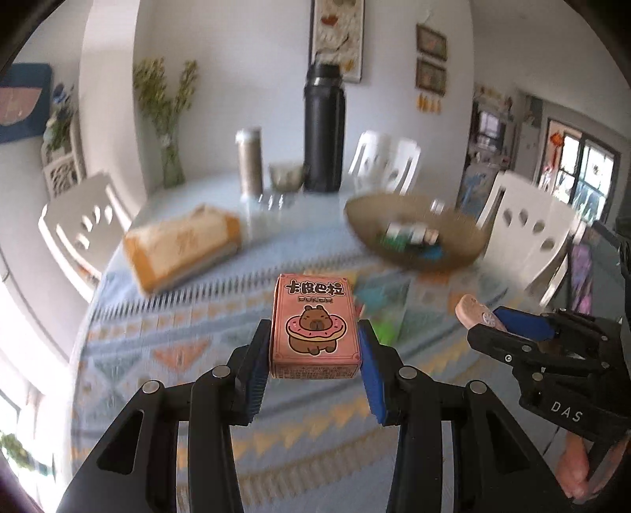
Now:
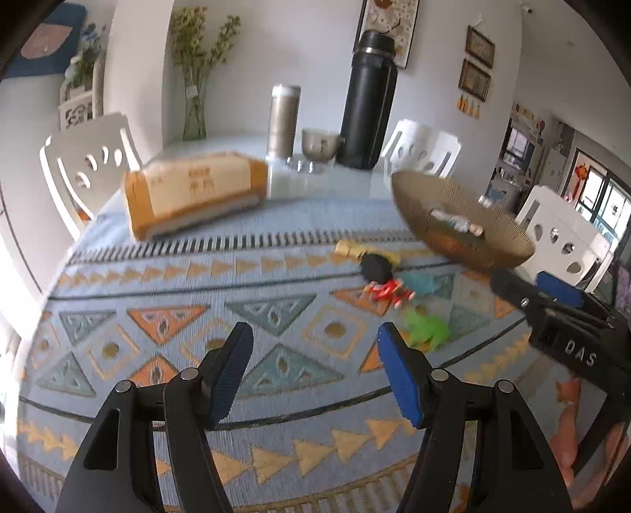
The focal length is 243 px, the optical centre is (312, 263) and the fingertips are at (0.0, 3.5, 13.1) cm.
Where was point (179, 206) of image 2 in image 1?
[174, 265]
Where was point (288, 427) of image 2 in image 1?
[275, 414]
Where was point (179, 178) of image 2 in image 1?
[170, 242]
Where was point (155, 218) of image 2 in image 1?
[157, 277]
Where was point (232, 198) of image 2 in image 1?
[215, 250]
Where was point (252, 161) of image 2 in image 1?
[227, 217]
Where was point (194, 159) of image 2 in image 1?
[179, 222]
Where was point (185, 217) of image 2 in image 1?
[180, 272]
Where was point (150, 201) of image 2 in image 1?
[151, 265]
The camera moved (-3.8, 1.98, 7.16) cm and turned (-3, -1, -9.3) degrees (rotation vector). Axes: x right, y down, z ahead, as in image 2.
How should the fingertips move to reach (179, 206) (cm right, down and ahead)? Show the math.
In image 1: (174, 265)
Lens distortion: too large to triangulate
Depth by eye ≈ 25.7 cm
Right of the camera ≈ -16.1 cm
Down from the camera ≈ -6.9 cm
Offset = (right, down, depth) - fingertips = (-16.1, -6.9, 25.7) - (0.0, 3.5, 13.1) = (-16.1, -10.4, 12.6) cm
Between the fingers? no
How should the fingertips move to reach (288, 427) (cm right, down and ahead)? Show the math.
In image 1: (275, 414)
Lens distortion: too large to triangulate
Depth by eye ≈ 13.3 cm
Right of the camera ≈ -1.6 cm
Down from the camera ≈ 10.8 cm
Offset = (right, down, depth) - fingertips = (-1.6, 10.8, 13.3) - (0.0, 3.5, 13.1) = (-1.6, 7.3, 0.2) cm
Between the fingers? no
